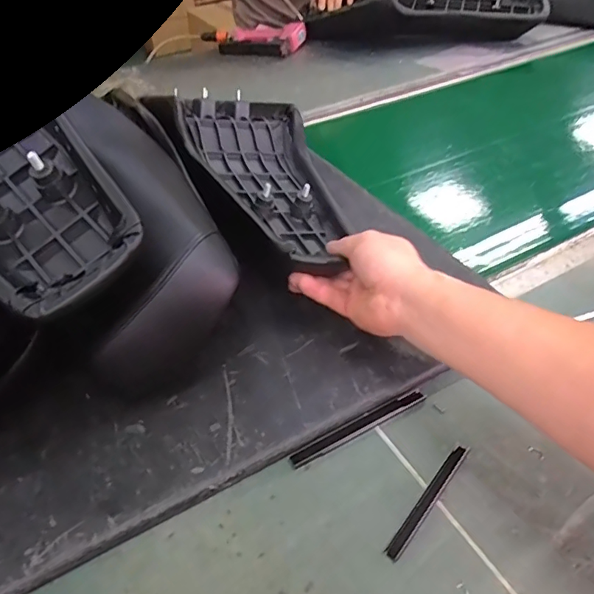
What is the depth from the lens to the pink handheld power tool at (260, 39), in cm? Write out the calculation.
Edge pixels: (201, 39), (306, 30)
Physical span parallel to the image plane ≈ 27.1 cm
Span in the image = √((306 − 201)² + (39 − 30)²) = 105 px
Focal length ≈ 500 px
Distance from the camera = focal length × physical span / span in the image = 500 × 27.1 / 105 = 129.0 cm
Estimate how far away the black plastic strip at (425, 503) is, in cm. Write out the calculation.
Edge pixels: (462, 447), (389, 558)
Physical span parallel to the image plane ≈ 10.4 cm
Span in the image = √((462 − 389)² + (558 − 447)²) = 133 px
Distance from the camera = focal length × physical span / span in the image = 500 × 10.4 / 133 = 39.1 cm
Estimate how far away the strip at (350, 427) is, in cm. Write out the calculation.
Edge pixels: (291, 463), (420, 392)
Physical span parallel to the image plane ≈ 13.0 cm
Span in the image = √((420 − 291)² + (463 − 392)²) = 147 px
Distance from the camera = focal length × physical span / span in the image = 500 × 13.0 / 147 = 44.2 cm
